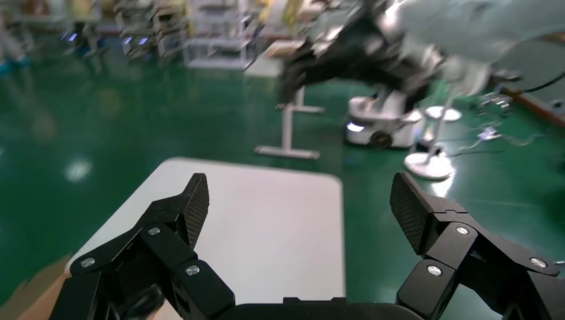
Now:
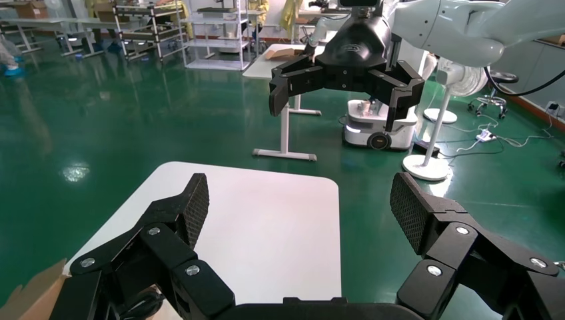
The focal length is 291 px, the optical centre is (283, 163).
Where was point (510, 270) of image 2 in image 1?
on the gripper
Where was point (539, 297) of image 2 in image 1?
on the gripper
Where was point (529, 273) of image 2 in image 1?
on the gripper
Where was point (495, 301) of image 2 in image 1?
on the gripper
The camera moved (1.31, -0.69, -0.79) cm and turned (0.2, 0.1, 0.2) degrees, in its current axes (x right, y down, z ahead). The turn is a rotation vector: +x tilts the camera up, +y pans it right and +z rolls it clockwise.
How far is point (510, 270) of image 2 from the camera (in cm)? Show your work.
Match in image 1: it moves with the camera, so can't triangulate
Depth by eye ≈ 9.2 cm
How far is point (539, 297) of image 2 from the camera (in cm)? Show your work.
Match in image 1: it moves with the camera, so can't triangulate
Depth by eye ≈ 7.7 cm
